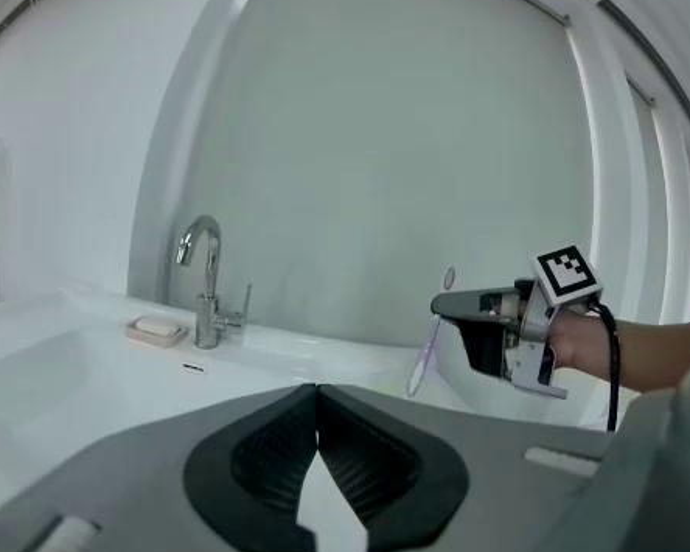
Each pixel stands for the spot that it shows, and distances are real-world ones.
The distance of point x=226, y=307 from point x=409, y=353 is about 20.2 inches.
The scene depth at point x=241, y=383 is 15.3 inches.
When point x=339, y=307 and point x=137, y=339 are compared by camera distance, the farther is point x=339, y=307.
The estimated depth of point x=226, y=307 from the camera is 24.3 inches.
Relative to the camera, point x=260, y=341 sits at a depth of 18.9 inches.
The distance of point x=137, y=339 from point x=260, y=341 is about 10.1 inches.
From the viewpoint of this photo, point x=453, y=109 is 25.2 inches away.
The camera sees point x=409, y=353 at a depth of 22.2 inches.
